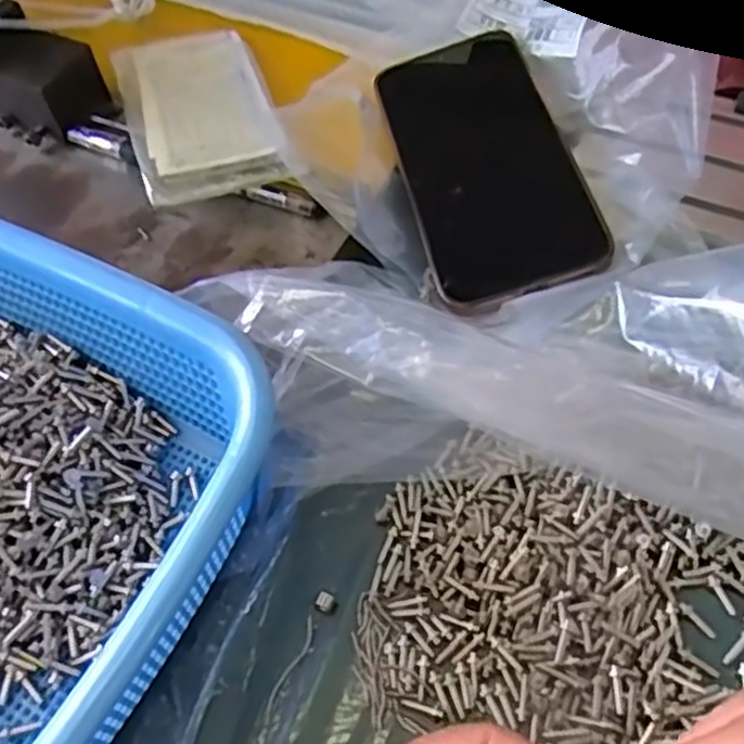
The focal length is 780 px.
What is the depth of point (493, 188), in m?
0.367
